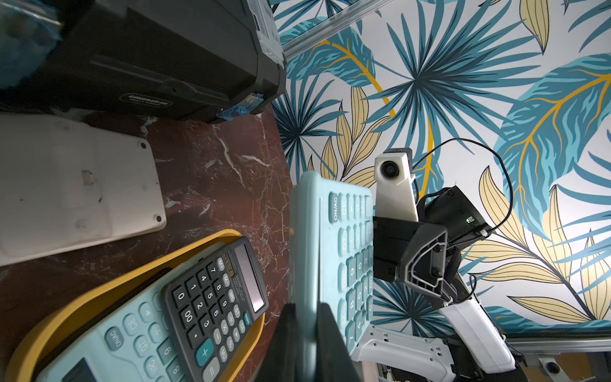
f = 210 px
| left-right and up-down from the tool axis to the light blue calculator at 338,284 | 0.8 inches to the right; 0.9 inches down |
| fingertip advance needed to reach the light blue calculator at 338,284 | 1.3 inches |
